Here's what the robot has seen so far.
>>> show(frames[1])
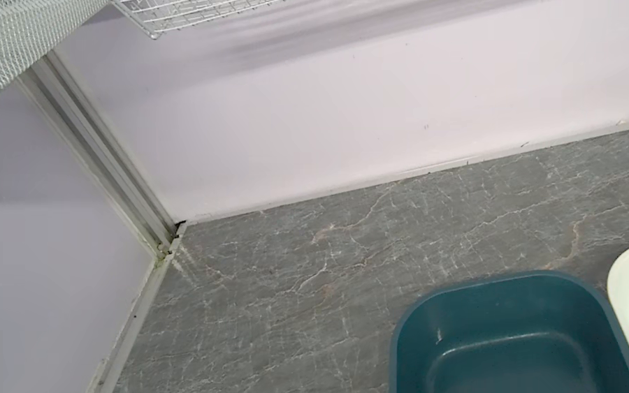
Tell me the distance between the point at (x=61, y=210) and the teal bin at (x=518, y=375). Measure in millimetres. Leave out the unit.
527
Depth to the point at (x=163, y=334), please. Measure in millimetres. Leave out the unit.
561
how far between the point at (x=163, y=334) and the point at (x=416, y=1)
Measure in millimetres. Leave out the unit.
444
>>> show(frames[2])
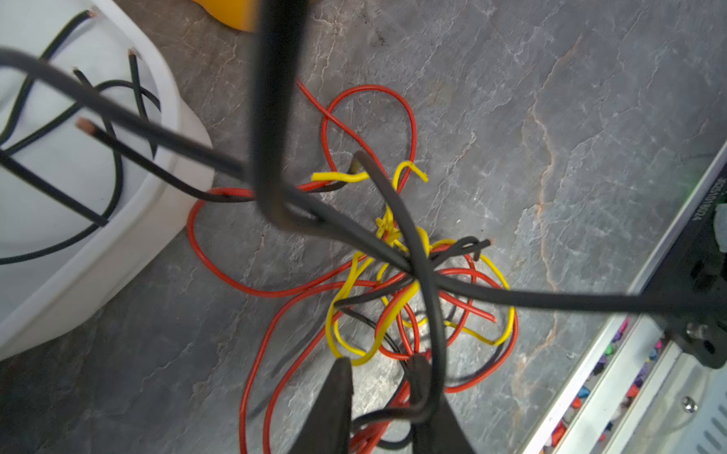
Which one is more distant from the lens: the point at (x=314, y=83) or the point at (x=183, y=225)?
point at (x=314, y=83)
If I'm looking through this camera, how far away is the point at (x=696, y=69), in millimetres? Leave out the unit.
210
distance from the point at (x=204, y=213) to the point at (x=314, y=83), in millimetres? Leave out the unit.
103
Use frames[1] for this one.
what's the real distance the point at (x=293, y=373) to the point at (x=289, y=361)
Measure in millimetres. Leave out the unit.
14
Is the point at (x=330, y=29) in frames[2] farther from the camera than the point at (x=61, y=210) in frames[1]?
no
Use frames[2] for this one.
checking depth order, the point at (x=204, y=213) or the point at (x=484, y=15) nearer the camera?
point at (x=204, y=213)
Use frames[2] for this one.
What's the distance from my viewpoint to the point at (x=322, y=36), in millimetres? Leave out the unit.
182
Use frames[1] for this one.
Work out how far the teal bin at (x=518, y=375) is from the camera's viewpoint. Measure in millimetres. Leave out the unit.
356
